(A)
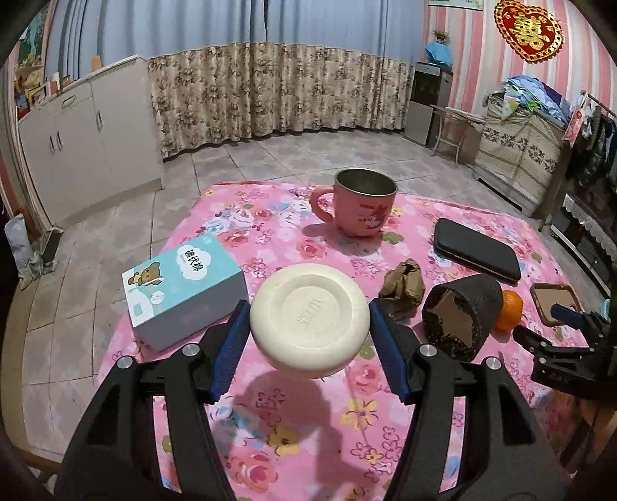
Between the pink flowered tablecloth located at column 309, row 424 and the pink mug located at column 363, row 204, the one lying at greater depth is the pink mug.
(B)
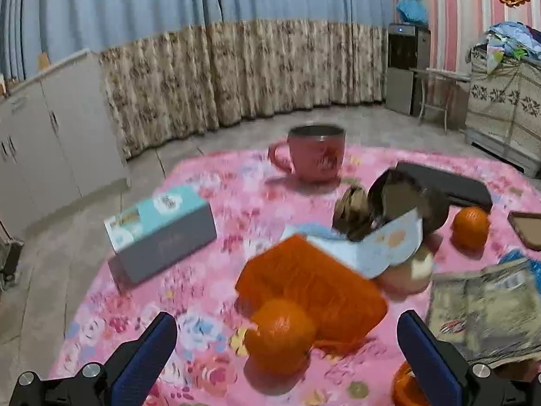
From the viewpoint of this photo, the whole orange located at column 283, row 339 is 0.16 m away.
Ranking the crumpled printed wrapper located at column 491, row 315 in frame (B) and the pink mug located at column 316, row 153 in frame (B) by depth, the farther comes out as the pink mug.
